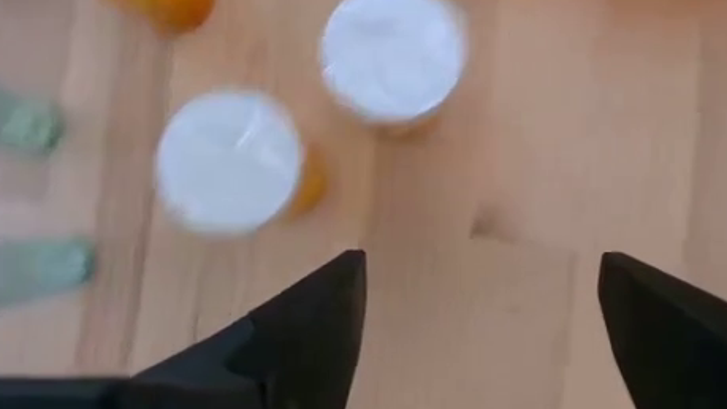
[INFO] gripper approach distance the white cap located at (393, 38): 6.9 cm
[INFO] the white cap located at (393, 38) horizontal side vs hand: left
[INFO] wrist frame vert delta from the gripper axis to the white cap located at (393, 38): up: 4.6 cm
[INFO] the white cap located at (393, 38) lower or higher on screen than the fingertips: higher
